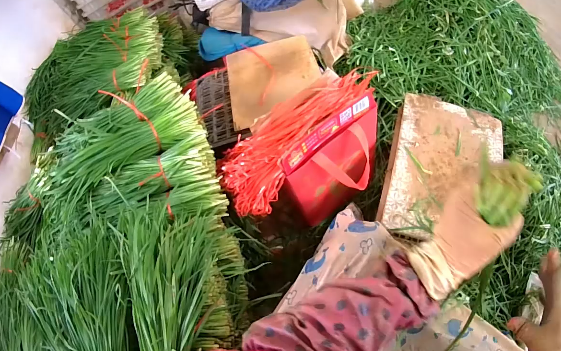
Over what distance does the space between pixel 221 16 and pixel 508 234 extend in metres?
1.100

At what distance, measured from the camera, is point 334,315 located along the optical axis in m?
0.259

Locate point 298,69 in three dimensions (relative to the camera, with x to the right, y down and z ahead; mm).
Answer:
(57, -347, 914)

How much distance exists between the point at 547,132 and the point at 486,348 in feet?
3.601

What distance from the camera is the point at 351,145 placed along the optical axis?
0.723 metres

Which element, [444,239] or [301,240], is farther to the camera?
[301,240]

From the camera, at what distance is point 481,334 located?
1.443 ft

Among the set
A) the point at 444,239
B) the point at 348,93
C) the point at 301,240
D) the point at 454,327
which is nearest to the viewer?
the point at 444,239

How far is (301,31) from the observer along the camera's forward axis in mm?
1043

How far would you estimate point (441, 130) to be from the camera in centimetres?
73.7

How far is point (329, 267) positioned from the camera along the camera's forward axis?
1.509 feet

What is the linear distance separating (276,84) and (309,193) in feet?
1.255

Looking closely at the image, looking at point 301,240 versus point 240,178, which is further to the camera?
point 301,240

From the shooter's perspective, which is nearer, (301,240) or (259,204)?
(259,204)

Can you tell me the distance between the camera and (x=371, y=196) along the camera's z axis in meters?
0.956

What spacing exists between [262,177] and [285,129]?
121 mm

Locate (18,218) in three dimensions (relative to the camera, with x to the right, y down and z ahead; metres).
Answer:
(-0.844, 0.093, 0.660)

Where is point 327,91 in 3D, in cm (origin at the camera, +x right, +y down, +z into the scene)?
(11.1, -20.2, 67.5)

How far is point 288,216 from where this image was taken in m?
1.058

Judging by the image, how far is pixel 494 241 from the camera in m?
0.210

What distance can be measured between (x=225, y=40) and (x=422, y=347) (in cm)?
118.4

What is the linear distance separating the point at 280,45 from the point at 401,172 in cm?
61.5

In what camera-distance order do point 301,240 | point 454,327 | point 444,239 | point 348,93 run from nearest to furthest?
1. point 444,239
2. point 454,327
3. point 348,93
4. point 301,240
